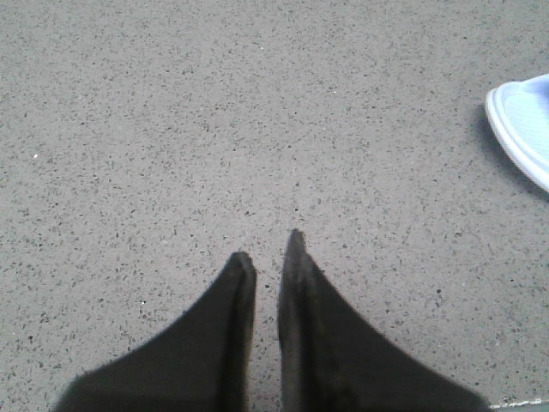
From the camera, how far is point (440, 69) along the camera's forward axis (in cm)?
34.6

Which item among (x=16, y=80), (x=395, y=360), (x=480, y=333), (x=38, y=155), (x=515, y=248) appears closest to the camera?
(x=395, y=360)

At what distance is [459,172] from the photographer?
0.30 metres

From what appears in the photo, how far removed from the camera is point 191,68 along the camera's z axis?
14.08 inches

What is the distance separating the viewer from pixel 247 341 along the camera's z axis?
0.10 metres

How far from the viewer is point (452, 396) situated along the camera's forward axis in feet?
0.20

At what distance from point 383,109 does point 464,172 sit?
76 millimetres

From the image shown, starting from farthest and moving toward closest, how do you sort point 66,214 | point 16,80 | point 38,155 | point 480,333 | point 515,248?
point 16,80 > point 38,155 > point 66,214 > point 515,248 > point 480,333

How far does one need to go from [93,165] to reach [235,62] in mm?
143

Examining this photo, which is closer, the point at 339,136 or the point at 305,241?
the point at 305,241

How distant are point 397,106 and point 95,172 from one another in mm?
232

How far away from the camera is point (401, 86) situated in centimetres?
33.8

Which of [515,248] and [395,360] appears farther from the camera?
[515,248]

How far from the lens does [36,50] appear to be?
0.38m

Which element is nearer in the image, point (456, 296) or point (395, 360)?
point (395, 360)

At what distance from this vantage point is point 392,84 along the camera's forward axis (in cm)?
33.9

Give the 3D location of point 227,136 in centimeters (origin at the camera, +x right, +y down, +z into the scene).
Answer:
(-3.6, -3.9, 31.9)

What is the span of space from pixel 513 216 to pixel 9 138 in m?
0.37

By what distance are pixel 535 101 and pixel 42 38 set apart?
0.41m

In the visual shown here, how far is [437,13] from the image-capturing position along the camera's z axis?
0.38 m

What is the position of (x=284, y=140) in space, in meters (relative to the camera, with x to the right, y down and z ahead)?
(0.007, -0.035, 0.315)

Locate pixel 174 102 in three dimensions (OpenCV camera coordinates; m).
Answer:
(-0.081, -0.068, 0.339)

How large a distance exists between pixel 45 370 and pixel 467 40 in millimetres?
391
